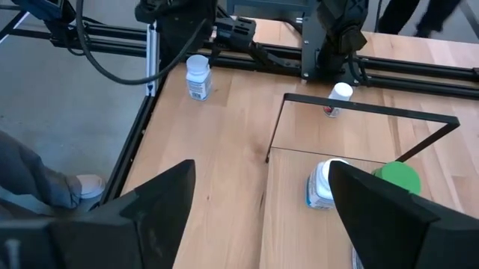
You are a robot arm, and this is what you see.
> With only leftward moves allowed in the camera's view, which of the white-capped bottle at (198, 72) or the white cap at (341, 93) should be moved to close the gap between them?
the white cap
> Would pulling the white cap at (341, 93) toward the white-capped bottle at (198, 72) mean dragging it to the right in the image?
no
